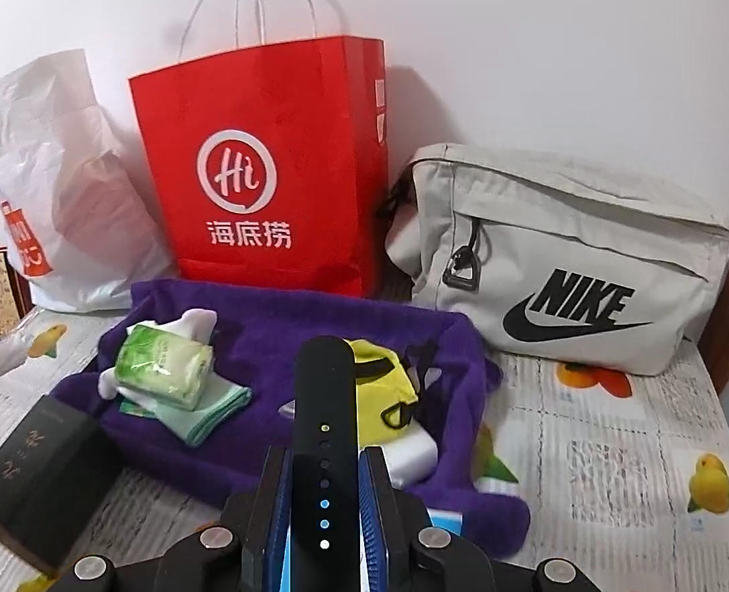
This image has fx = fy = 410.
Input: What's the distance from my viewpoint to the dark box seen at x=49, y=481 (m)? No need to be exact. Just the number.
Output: 0.19
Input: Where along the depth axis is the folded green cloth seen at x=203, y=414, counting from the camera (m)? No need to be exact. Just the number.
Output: 0.30
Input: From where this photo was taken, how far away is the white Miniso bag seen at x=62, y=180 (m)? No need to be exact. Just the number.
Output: 0.33
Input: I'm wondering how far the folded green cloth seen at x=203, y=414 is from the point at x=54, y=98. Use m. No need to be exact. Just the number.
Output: 0.36
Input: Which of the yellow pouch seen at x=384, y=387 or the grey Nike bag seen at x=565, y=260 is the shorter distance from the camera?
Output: yellow pouch
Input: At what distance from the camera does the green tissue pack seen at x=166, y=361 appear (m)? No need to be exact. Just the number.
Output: 0.30
